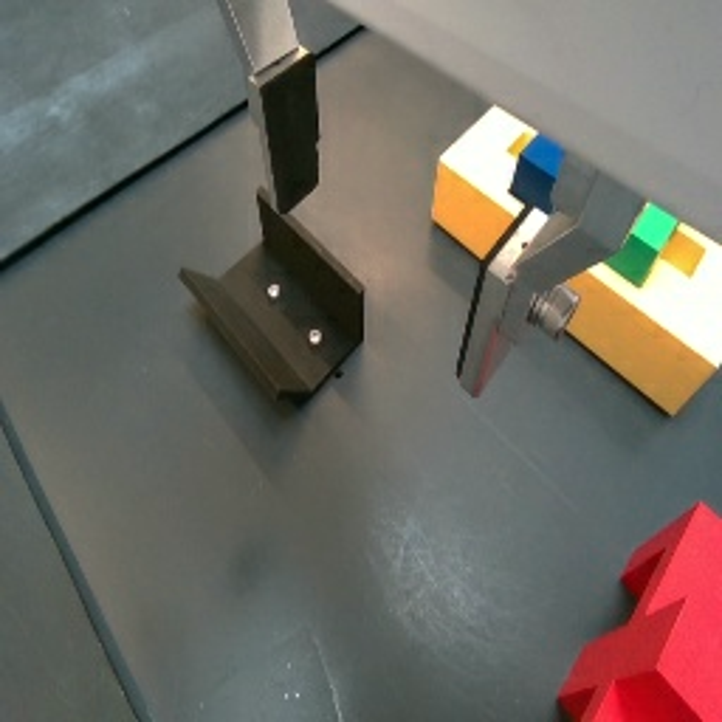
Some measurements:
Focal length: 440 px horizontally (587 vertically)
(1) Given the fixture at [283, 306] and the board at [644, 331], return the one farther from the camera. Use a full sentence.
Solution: Of the fixture at [283, 306] and the board at [644, 331], the camera is farther from the fixture.
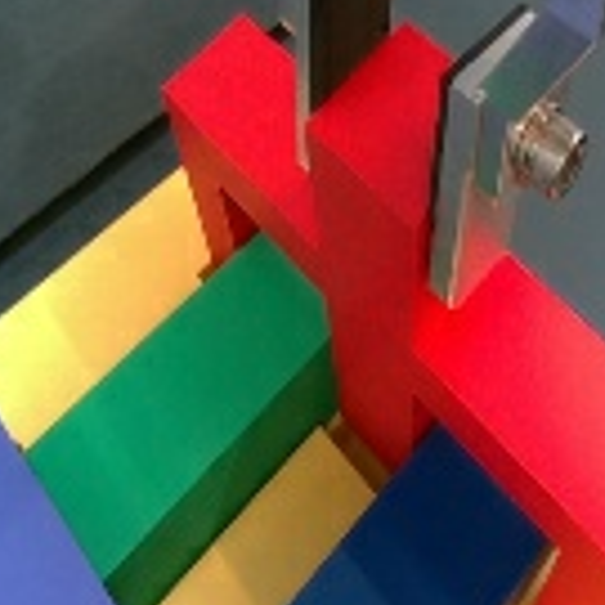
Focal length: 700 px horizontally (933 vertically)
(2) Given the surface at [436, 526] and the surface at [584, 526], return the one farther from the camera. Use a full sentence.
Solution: Of the surface at [436, 526] and the surface at [584, 526], the camera is farther from the surface at [436, 526].
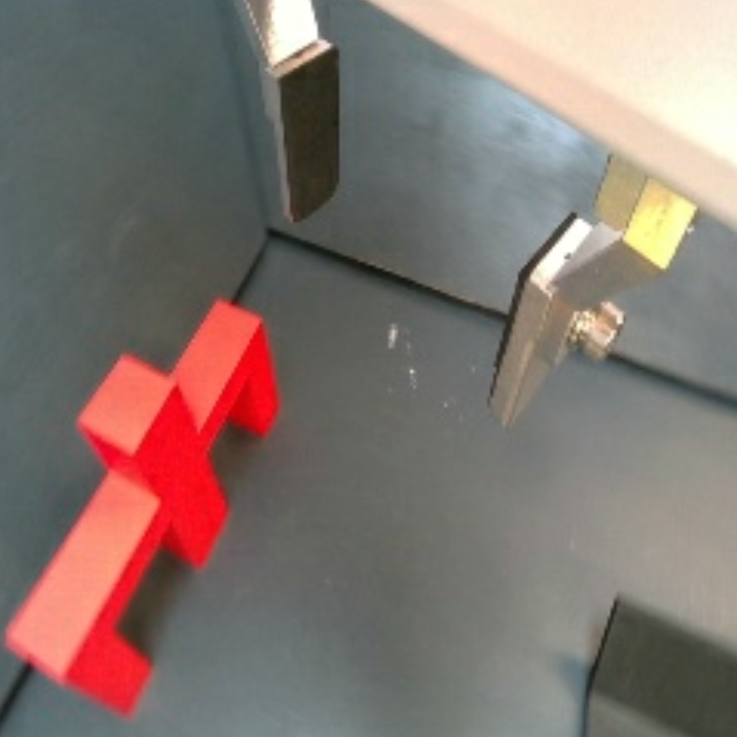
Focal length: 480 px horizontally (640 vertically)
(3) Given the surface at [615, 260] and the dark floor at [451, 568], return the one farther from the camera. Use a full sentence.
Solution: Of the surface at [615, 260] and the dark floor at [451, 568], the camera is farther from the dark floor at [451, 568].
